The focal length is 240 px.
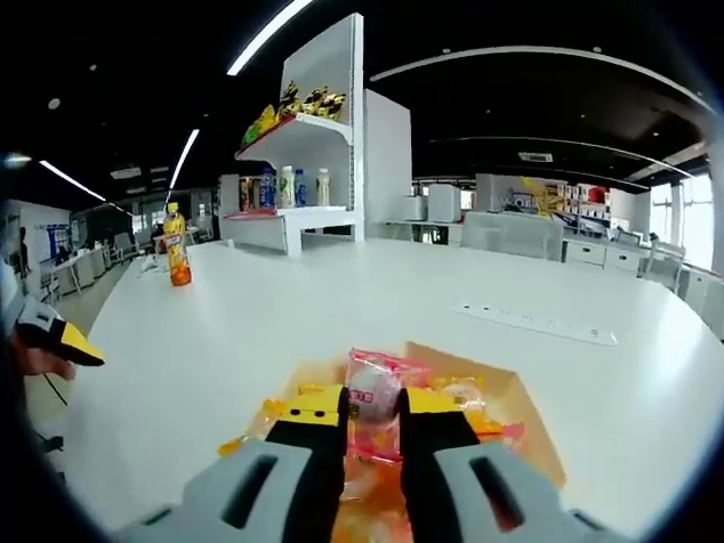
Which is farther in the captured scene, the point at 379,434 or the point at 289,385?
the point at 289,385

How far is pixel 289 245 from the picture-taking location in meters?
0.821

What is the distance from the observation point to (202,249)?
118.9cm

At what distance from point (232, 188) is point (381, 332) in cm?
697.2

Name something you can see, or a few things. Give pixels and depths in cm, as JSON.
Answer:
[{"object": "pink-wrapped marshmallow", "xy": [375, 392], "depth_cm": 10.3}, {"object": "orange bottle", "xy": [177, 244], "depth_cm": 47.8}]

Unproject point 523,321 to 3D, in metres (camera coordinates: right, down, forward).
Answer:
(0.246, 0.076, 0.302)

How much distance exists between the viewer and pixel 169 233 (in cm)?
45.9

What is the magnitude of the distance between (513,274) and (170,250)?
2.953 feet

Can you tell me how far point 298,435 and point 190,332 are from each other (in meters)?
0.339

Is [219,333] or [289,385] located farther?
[219,333]

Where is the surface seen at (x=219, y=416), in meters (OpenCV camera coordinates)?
(-0.126, 0.127, 0.154)

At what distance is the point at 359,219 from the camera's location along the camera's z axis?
1054 millimetres

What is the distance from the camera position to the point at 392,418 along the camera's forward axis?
10.1 cm

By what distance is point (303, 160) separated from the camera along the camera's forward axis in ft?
3.604

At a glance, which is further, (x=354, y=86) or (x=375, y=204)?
(x=375, y=204)

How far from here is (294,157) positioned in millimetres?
1133

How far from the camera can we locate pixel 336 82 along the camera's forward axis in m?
0.909

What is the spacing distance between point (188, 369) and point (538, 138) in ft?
18.508
